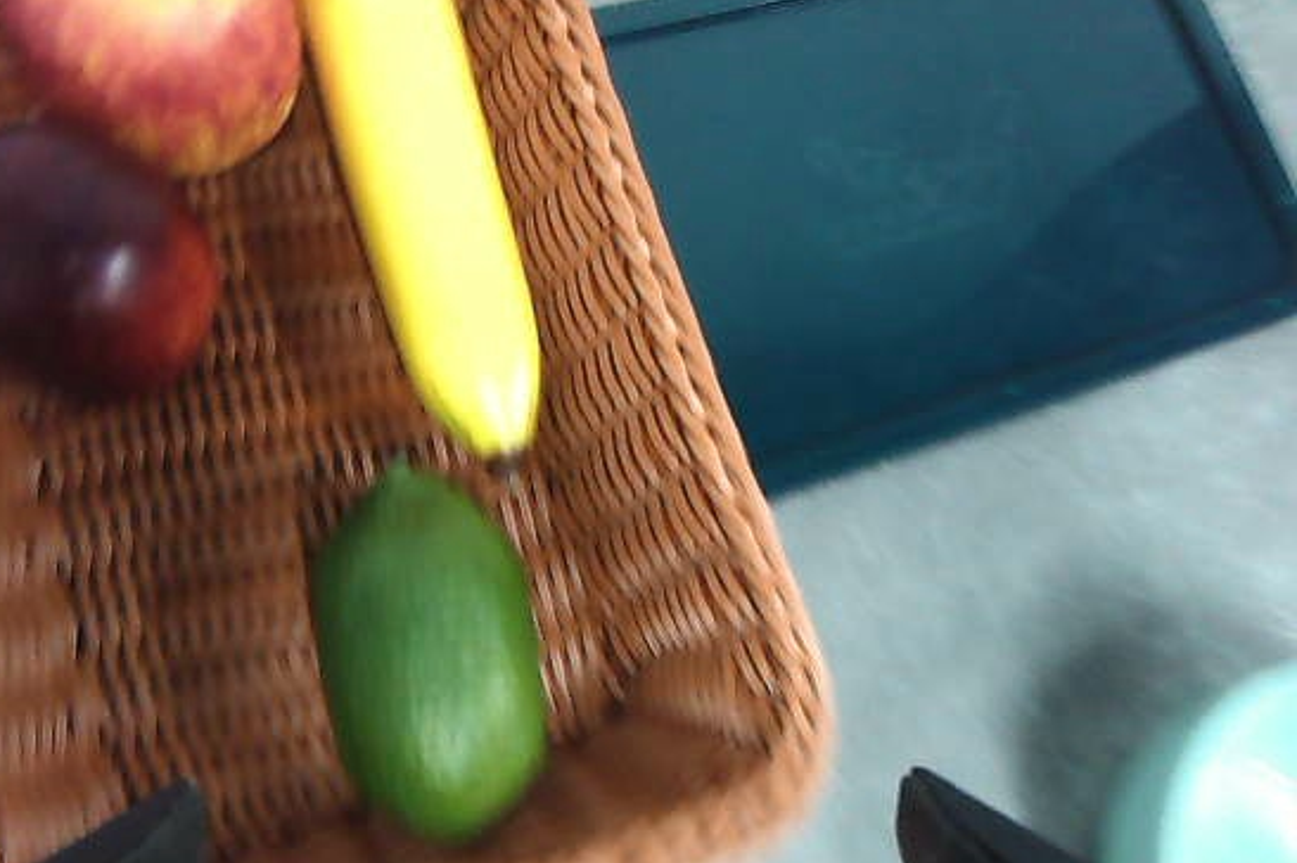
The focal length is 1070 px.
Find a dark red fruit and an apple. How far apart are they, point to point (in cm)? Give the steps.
Dark red fruit: pixel (65, 247), depth: about 22.8 cm
Apple: pixel (157, 60), depth: about 24.1 cm
Gap across the image: about 4.8 cm
Depth gap = 24.1 - 22.8 = 1.3 cm
Total distance = sqrt(gap across the image^2 + depth gap^2) = sqrt(4.8^2 + 1.3^2) = 5.0 cm
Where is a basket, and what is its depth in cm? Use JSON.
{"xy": [705, 584], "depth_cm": 25.9}
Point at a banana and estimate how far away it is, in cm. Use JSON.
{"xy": [420, 202], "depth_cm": 26.6}
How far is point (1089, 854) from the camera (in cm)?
31.4
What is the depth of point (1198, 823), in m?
0.322
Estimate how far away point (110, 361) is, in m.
0.246
